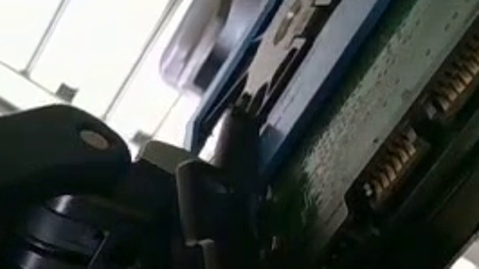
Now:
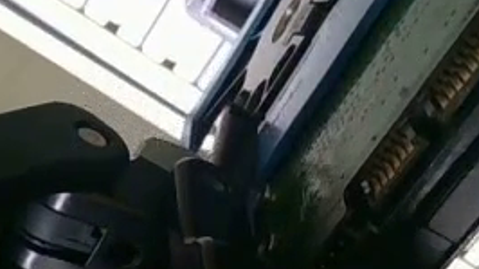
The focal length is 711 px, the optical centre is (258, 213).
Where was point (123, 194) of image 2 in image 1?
on the gripper
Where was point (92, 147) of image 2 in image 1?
on the gripper
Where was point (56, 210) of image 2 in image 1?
moved
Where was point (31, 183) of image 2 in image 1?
on the gripper
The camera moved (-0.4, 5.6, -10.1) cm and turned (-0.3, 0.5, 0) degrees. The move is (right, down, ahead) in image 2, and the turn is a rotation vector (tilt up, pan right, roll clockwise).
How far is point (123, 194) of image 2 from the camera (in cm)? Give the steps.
In image 1: it moves with the camera, so can't triangulate
Depth by eye: about 10.8 cm
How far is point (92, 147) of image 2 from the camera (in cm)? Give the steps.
In image 1: it moves with the camera, so can't triangulate
Depth by eye: about 10.4 cm
